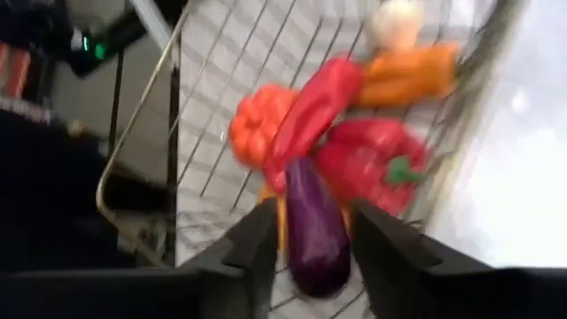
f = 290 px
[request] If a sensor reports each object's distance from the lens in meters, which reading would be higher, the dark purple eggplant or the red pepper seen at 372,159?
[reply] the red pepper
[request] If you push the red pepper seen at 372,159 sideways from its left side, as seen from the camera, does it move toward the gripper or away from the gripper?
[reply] away from the gripper
